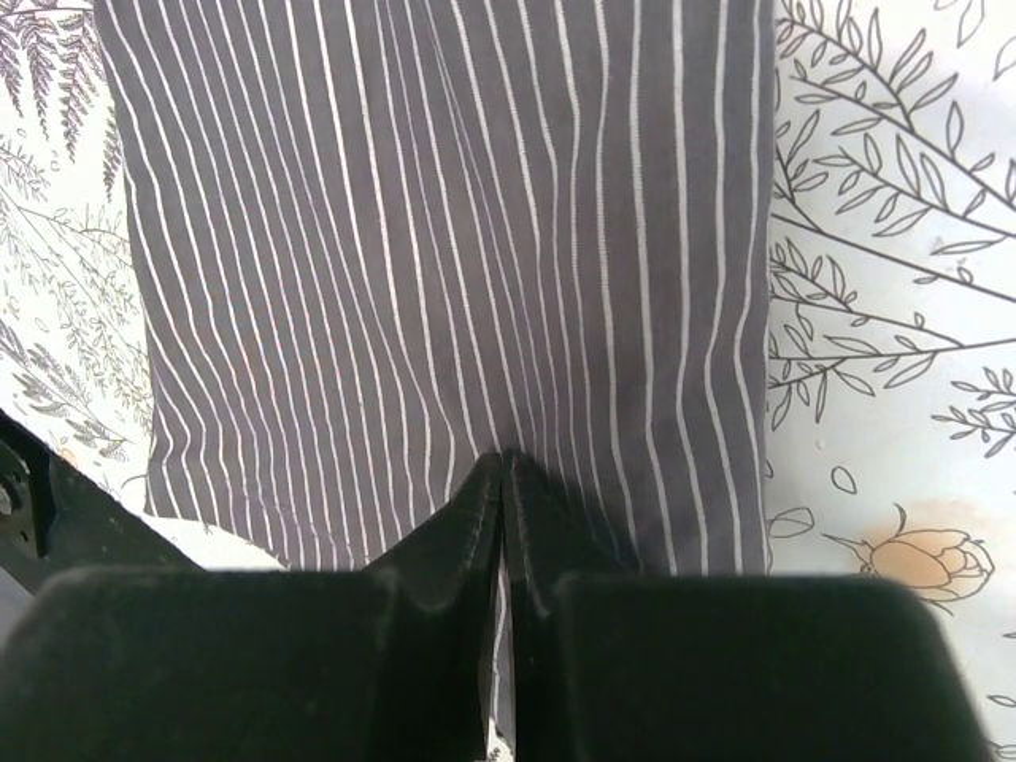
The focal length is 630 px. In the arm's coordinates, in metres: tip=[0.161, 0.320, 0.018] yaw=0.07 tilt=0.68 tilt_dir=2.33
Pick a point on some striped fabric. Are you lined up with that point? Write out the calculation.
Striped fabric: pixel (442, 234)
Spot straight below the gripper: (505, 466)
Offset right in the image ≈ -0.019 m
Offset up in the image ≈ 0.053 m
Image right, in the arm's axes = (cos(yaw), sin(yaw)) = (cos(0.07), sin(0.07)) = (0.998, 0.070)
Image up, in the arm's axes = (-sin(yaw), cos(yaw)) = (-0.070, 0.998)
Move = offset right × image right + offset up × image up = -0.019 × (0.998, 0.070) + 0.053 × (-0.070, 0.998) = (-0.023, 0.052) m
New position = tip + move = (0.161, 0.320) + (-0.023, 0.052) = (0.138, 0.372) m
Distance to move = √((-0.023)² + 0.052²) = 0.057 m
Lined up (within 0.02 m)? 0.057 ≥ 0.02, so no
